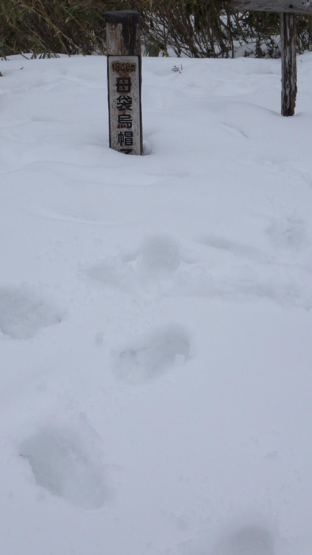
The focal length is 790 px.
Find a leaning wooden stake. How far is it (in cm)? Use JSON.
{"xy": [125, 81], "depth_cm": 311.3}
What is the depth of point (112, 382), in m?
2.177
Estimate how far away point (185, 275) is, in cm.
246.5
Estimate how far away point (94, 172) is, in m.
2.983
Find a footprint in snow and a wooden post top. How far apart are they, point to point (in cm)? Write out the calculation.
Footprint in snow: at (65, 468), depth ≈ 203.1 cm
Wooden post top: at (122, 16), depth ≈ 301.4 cm
Offset across the image ≈ 149.6 cm
Depth offset = 301.4 − 203.1 = 98.3 cm
Distance = √(offset across the image² + depth offset²) = √(149.6² + 98.3²) = 179.0 cm
